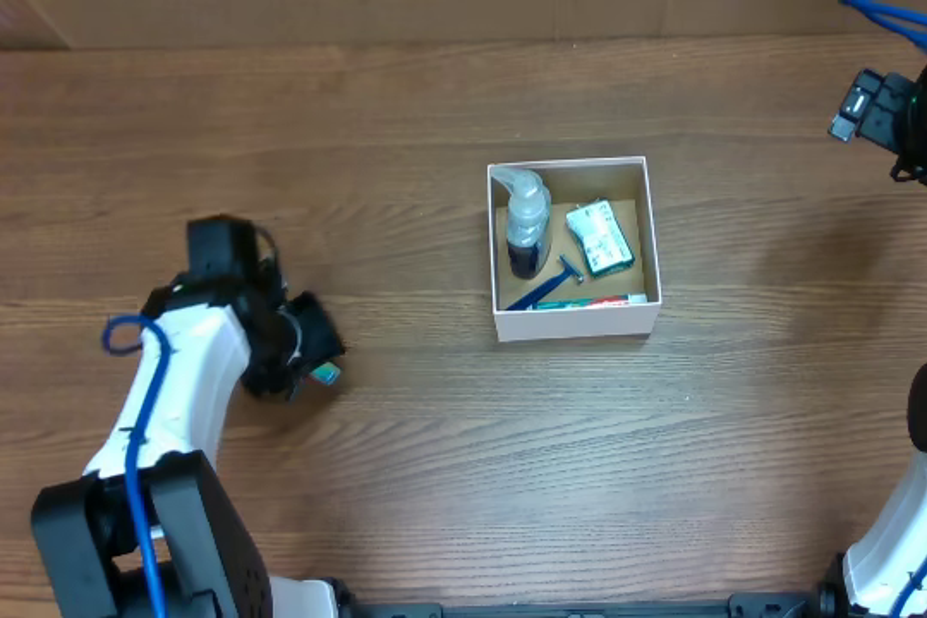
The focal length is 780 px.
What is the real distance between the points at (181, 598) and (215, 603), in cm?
2.2
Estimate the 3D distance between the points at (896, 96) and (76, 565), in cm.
72.1
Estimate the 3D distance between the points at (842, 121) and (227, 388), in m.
0.587
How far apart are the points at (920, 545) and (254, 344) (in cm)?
54.2
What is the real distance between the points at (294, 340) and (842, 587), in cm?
55.1
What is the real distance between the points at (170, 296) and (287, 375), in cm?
18.8
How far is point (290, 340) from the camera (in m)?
0.744
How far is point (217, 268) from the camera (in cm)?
67.3
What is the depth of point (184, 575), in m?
0.428
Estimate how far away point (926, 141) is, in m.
0.672
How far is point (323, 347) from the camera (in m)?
0.777
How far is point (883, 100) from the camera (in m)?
0.713
